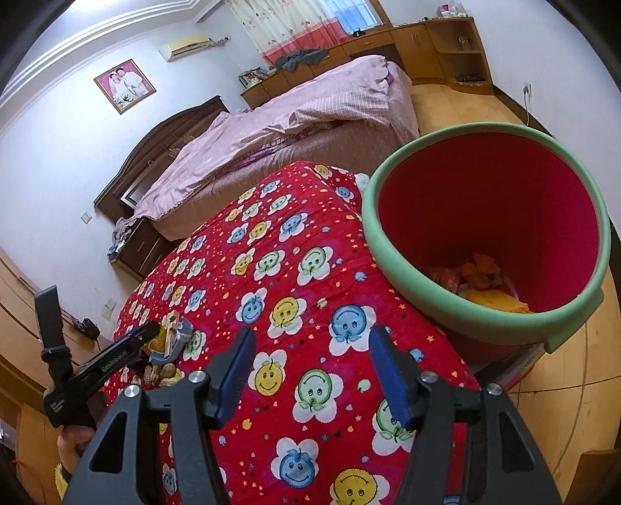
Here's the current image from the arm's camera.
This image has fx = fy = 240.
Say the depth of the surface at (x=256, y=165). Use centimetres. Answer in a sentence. The depth of the surface at (x=256, y=165) is 92.4 centimetres.
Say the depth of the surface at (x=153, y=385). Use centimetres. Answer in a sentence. The depth of the surface at (x=153, y=385) is 22.8 centimetres.
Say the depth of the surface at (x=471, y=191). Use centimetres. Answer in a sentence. The depth of the surface at (x=471, y=191) is 25.2 centimetres.
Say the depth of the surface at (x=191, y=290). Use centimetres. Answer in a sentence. The depth of the surface at (x=191, y=290) is 31.1 centimetres.
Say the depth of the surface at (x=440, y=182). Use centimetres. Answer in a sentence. The depth of the surface at (x=440, y=182) is 25.1 centimetres.
